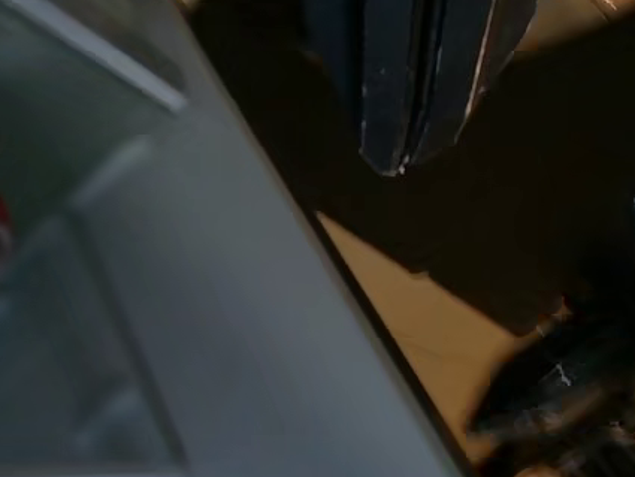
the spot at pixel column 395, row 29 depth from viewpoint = 0.07 m
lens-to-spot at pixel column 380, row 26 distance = 0.07 m
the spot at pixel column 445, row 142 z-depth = 0.10 m
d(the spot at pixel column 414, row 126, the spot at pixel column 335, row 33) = 0.02 m
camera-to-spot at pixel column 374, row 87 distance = 0.08 m
